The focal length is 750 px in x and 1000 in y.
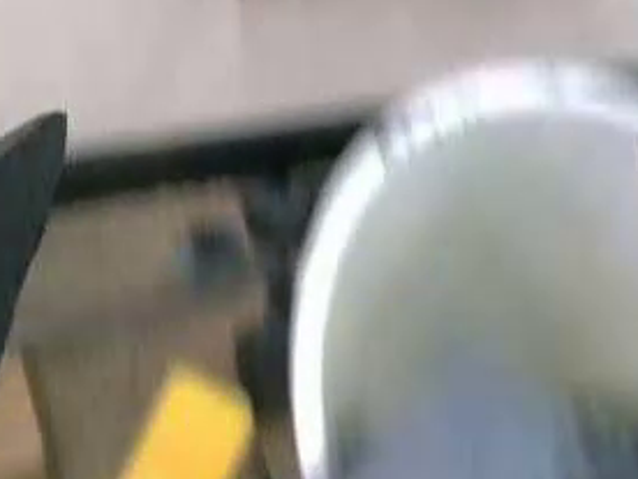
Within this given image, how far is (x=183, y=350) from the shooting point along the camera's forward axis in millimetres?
434

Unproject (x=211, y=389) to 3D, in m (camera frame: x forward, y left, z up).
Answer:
(0.423, 0.060, -0.061)

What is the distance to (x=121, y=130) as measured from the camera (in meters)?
0.60

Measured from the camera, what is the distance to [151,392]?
0.42m

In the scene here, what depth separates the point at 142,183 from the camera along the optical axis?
0.60 metres

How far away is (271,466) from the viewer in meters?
0.42

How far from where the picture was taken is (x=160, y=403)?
0.42 metres

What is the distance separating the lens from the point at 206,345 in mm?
439

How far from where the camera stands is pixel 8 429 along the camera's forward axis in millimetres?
405

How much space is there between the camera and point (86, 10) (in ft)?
1.76
